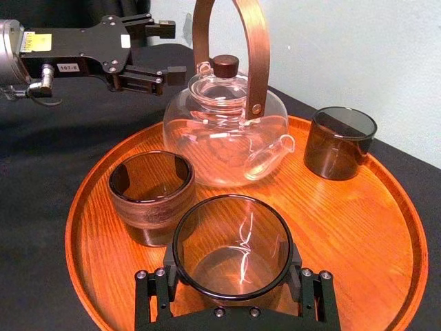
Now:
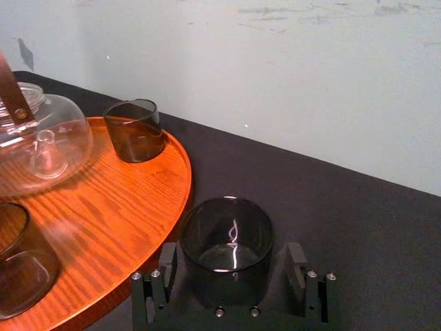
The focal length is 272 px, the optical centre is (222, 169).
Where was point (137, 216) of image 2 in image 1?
[351, 253]
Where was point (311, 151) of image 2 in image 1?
out of view
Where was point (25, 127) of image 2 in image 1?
[250, 122]
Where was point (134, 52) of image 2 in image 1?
[330, 48]
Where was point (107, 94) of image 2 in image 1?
[270, 85]
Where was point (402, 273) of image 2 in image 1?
out of view
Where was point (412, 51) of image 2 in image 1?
out of view
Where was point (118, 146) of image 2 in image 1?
[313, 156]
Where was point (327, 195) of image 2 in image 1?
out of view
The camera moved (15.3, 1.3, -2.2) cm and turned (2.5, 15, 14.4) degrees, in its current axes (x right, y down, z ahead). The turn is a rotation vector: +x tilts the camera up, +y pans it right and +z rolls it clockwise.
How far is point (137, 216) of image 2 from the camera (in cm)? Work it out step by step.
Match in image 1: (351, 253)
Lens distortion: small
With the camera's turn undone = (351, 253) rotated by (-2.5, -15, -14.4) degrees = (290, 234)
Shift in x = 290 - 137 = 153 px
Pixels from centre = 290 - 222 = 68 px
Depth = (focal length * move right - pixels from centre * move ahead) / shift = (272 * 15.3 - 68 * (-2.2)) / 153 = (4161.6 - (-149.6)) / 153 = 4311.2 / 153 = 28.2 cm
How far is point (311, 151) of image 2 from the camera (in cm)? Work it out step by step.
Match in image 1: out of view, so can't triangulate
Depth ≈ 36.5 cm
